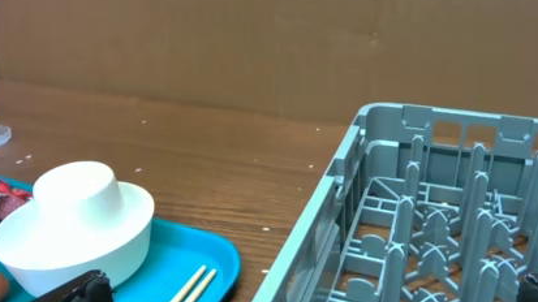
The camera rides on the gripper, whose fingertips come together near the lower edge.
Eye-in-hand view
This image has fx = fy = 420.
**Question:** Teleop check — nudging the hand 13 centimeters forward, would it still be short of the teal tray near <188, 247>?
**Answer:** yes

**Question:** If the hand keeps moving straight where it points, how far until the fingertips are level with the bowl near <77, 232>? Roughly is fine.
**Answer:** Along where the gripper points, the separation between its tips and the bowl near <77, 232> is 19 centimeters.

**Question:** Measure the sideways offset of the teal tray from the jaws. Roughly is fine.
**Answer:** In the left-right direction, the teal tray is displaced from the claw by 12 centimeters left.

